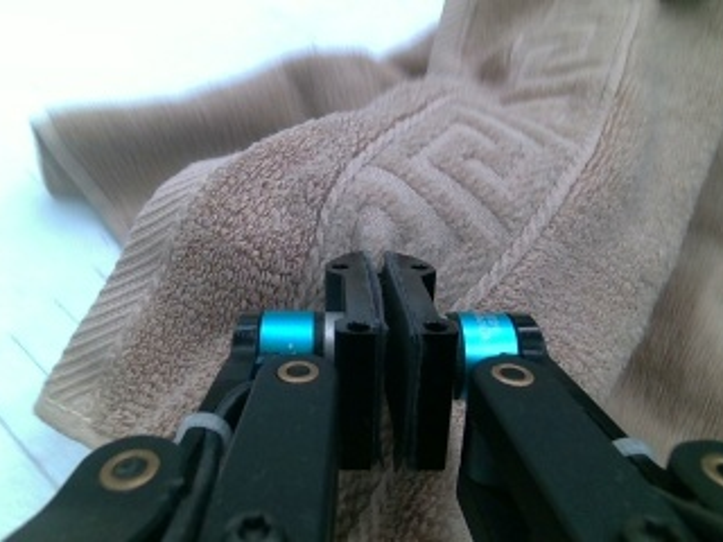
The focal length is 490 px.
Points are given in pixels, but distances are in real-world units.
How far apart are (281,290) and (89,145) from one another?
5.42 inches

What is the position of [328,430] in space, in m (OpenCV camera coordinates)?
(-0.004, 0.020, 0.060)

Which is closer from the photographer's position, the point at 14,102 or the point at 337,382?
the point at 337,382

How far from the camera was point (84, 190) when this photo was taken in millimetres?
208

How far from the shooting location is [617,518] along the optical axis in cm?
5.0

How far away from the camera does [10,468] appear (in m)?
0.15

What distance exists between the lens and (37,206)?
0.21m

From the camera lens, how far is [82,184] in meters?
0.21

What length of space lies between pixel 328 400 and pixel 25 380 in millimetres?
157

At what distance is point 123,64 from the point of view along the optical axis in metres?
0.28

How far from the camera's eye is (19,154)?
0.744ft

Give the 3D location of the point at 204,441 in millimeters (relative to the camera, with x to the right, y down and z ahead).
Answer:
(-21, 22, 62)

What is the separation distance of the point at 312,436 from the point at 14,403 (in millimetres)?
158

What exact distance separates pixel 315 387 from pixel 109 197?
0.19 m

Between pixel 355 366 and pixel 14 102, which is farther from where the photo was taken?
pixel 14 102

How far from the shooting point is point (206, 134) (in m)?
0.22

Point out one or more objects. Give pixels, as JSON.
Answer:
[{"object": "towel", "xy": [482, 170]}]

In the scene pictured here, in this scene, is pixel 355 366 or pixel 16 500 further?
pixel 16 500
